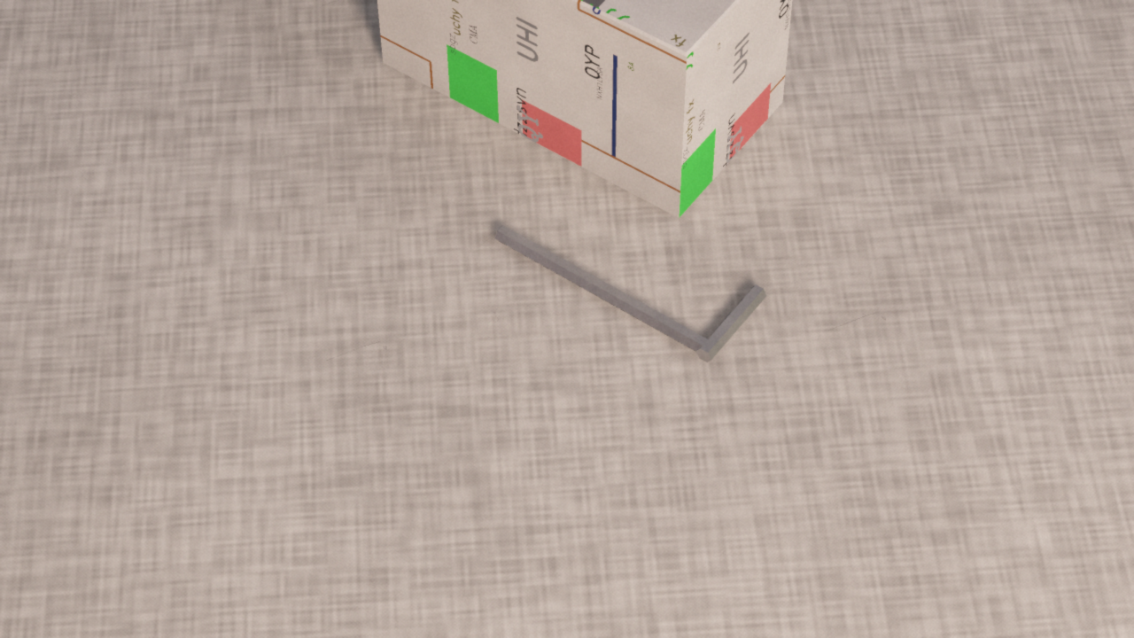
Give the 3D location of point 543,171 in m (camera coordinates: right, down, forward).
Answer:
(-0.008, -0.049, 0.805)

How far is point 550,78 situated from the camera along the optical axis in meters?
0.782

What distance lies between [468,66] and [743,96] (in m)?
0.093

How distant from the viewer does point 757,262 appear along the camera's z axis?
2.558 feet

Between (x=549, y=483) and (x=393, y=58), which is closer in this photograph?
(x=549, y=483)

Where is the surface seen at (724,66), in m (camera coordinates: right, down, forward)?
(0.050, -0.080, 0.761)

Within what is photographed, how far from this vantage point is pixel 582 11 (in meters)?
0.748

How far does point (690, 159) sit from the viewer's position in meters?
0.775

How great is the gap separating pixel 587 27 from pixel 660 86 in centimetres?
2.9

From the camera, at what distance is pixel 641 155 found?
0.780 m

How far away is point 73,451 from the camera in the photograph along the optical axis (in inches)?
28.93

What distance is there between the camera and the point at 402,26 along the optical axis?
32.00 inches

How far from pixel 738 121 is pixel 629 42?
66mm

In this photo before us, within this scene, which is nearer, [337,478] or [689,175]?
[337,478]

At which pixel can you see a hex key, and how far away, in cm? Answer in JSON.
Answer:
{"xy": [635, 306], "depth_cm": 76.2}

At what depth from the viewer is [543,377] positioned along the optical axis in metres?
0.752

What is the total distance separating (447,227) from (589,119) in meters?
0.058
